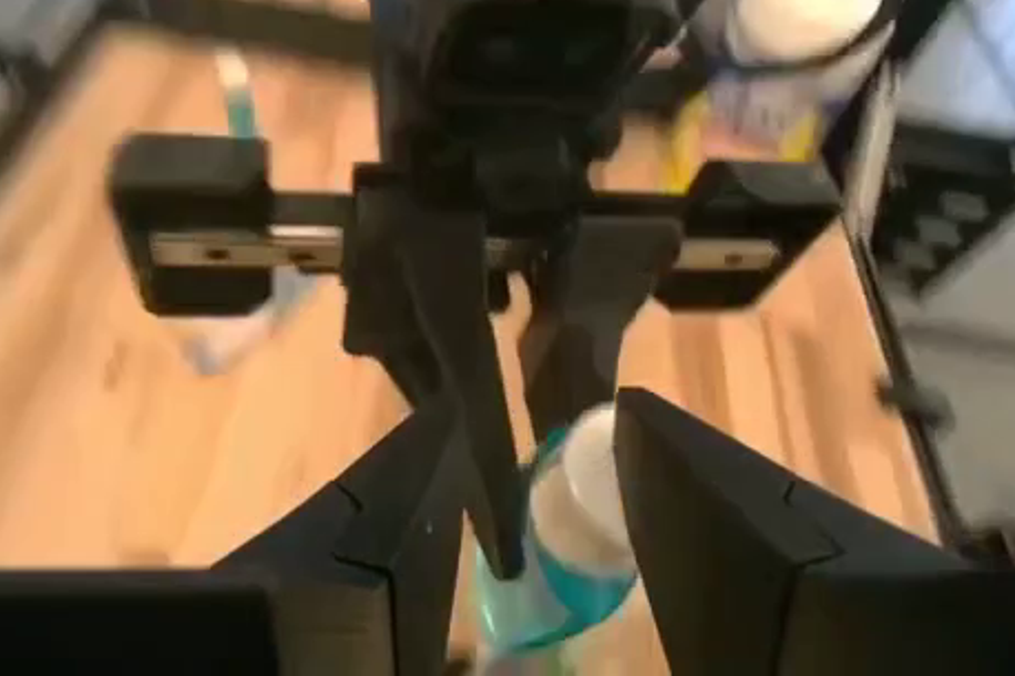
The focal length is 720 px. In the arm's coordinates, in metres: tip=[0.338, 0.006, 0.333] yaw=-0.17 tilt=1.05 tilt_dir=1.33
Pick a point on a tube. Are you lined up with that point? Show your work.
Tube: at (559, 530)
Where the gripper would land, going straight down: (503, 517)
Error right in the image ≈ 0.004 m
Error up in the image ≈ -0.012 m
Image right, in the arm's axes = (cos(yaw), sin(yaw)) = (cos(-0.17), sin(-0.17)) = (0.986, -0.169)
Image up, in the arm's axes = (-sin(yaw), cos(yaw)) = (0.169, 0.986)
Move = error right × image right + error up × image up = 0.004 × (0.986, -0.169) + (-0.012) × (0.169, 0.986) = (0.002, -0.013) m
New position = tip + move = (0.338, 0.006) + (0.002, -0.013) = (0.340, -0.007) m
Distance to move = √(0.002² + (-0.013)²) = 0.013 m
Lined up (within 0.02 m)? 0.013 < 0.02, so yes
